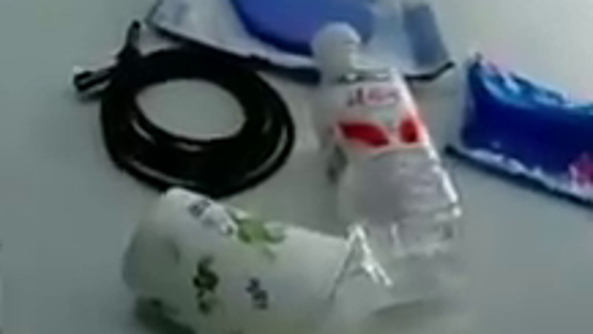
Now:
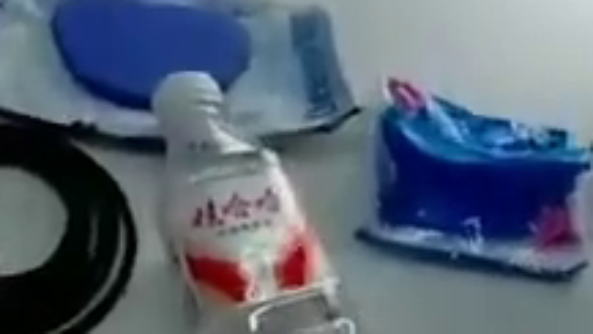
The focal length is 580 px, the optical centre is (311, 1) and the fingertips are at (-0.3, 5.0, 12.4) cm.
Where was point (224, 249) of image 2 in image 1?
[369, 119]
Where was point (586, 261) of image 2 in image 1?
out of view
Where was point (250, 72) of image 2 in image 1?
[372, 40]
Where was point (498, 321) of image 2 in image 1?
[546, 226]
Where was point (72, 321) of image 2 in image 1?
[254, 172]
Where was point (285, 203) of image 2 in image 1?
[406, 100]
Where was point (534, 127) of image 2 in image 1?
[580, 101]
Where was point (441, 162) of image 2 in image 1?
[510, 107]
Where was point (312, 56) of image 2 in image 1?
[419, 34]
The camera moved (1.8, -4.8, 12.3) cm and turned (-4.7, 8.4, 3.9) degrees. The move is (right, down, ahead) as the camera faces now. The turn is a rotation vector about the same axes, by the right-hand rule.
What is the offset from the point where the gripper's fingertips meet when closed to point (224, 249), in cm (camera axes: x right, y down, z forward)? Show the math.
In image 1: (369, 119)
Lens distortion: too large to triangulate
Estimated depth ≈ 18.0 cm
Right of the camera ≈ -2.9 cm
Down from the camera ≈ 8.3 cm
From the fingertips = (right, down, depth) - fingertips = (-2.9, 8.3, 18.0) - (-0.3, 5.0, 12.4) = (-2.6, 3.3, 5.6) cm
If I closed now, would that point be between the fingertips? no
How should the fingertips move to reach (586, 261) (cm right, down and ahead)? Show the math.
In image 1: out of view, so can't triangulate
Estimated depth ≈ 26.3 cm
Right of the camera ≈ 14.7 cm
Down from the camera ≈ 13.9 cm
From the fingertips = (right, down, depth) - fingertips = (14.7, 13.9, 26.3) - (-0.3, 5.0, 12.4) = (15.0, 8.9, 13.9) cm
If I closed now, would that point be between the fingertips? no
